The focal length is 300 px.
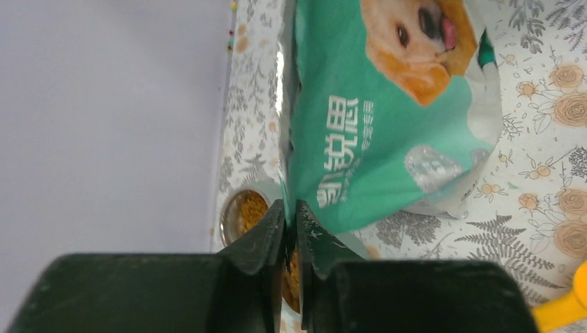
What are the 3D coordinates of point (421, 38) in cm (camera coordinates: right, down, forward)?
(8.3, -8.6, 19.3)

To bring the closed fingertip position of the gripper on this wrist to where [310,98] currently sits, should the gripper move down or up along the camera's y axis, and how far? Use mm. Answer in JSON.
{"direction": "up", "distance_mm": 54}

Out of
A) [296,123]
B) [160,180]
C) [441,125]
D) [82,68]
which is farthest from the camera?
[160,180]

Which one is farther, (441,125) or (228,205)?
(228,205)

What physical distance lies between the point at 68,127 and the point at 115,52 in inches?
6.20

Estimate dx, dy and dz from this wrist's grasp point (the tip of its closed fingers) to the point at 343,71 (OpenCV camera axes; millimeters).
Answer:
(28, -72, 11)

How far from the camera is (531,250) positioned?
1.126 feet

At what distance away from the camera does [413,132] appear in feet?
0.637

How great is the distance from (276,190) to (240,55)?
1.147 feet

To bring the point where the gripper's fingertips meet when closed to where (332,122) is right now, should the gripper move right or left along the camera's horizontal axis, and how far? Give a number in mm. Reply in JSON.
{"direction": "right", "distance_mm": 22}

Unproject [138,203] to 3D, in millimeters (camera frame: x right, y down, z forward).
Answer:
(-287, 62, 544)

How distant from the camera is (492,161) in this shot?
378mm

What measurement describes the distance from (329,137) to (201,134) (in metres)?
0.562

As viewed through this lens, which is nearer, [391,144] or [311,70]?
[311,70]

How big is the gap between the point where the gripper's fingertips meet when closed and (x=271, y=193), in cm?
38.0

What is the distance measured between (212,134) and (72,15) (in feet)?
1.058

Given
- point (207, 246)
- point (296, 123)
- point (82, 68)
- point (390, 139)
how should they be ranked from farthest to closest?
point (207, 246) > point (82, 68) > point (390, 139) > point (296, 123)

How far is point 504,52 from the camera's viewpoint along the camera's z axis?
0.388 metres

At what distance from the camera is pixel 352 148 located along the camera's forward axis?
16.4cm

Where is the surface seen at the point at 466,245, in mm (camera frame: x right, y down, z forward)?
(221, 98, 380)

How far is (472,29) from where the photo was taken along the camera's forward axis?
0.736ft

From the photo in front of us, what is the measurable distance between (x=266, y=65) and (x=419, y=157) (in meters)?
0.508

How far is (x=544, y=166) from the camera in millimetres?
348

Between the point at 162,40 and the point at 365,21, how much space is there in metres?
0.557

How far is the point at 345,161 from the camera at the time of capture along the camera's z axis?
16.3 centimetres

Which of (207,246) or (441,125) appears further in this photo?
(207,246)

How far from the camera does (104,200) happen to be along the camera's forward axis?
1.626 feet
